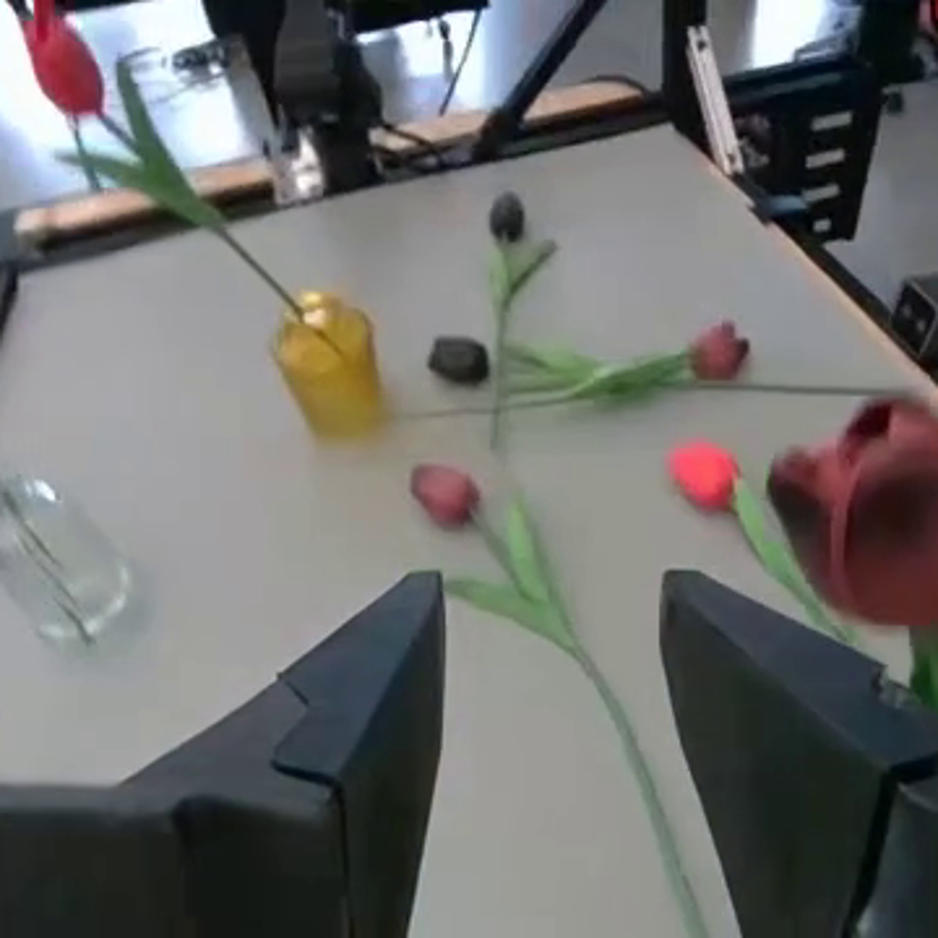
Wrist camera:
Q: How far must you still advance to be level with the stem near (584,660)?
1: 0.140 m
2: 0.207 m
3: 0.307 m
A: 3
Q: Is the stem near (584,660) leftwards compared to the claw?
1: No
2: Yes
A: 1
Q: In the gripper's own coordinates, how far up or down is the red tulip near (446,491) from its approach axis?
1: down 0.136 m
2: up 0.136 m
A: 1
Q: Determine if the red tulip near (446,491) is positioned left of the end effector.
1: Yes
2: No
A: 1
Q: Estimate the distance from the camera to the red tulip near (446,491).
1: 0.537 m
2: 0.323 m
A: 1
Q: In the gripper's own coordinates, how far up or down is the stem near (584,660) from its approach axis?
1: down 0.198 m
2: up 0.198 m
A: 1
